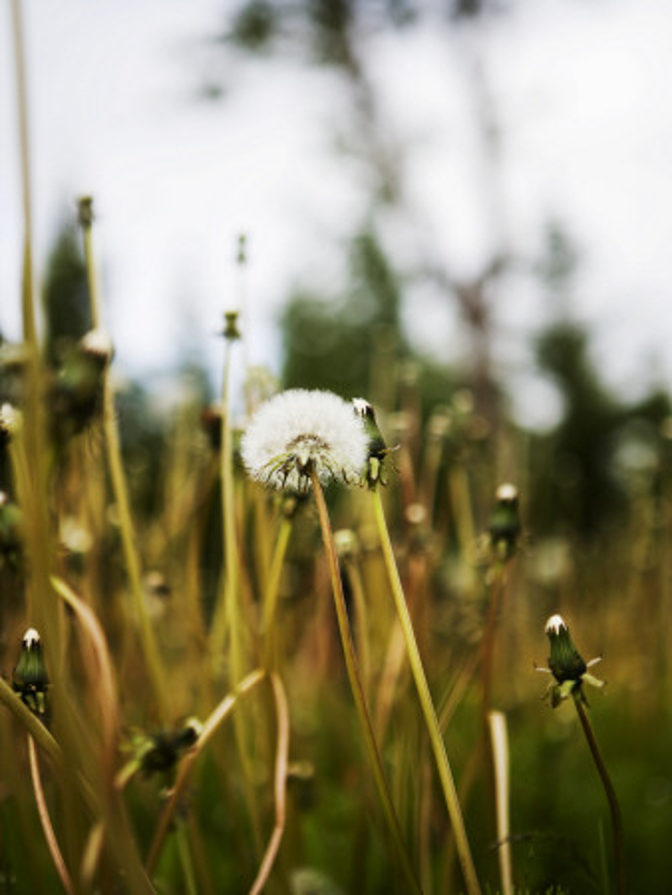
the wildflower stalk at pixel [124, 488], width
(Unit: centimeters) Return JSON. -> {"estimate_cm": 0.4}
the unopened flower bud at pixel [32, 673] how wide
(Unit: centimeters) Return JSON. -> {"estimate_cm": 1.0}
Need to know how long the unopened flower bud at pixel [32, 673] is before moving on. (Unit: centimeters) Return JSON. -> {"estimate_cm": 2.5}
